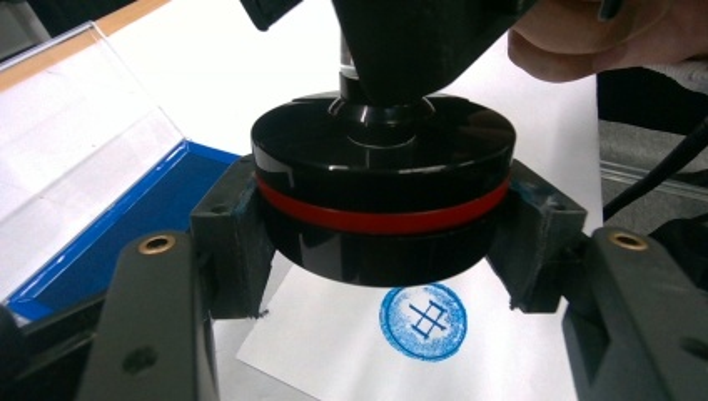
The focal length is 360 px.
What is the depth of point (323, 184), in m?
0.073
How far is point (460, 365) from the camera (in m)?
0.166
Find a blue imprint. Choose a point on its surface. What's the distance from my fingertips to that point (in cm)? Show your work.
Where the fingertips would meet: pixel (370, 185), depth ≈ 10.8 cm
Blue imprint: pixel (421, 314), depth ≈ 18.2 cm
Ahead = object depth - fingertip depth = 18.2 - 10.8 = 7.4 cm
Right of the fingertips ≈ 2.9 cm
Down from the fingertips ≈ 6.2 cm
Total distance = √(ahead² + right² + down²) = √(7.4² + 2.9² + 6.2²) = 10.1 cm
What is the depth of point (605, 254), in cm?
6.8
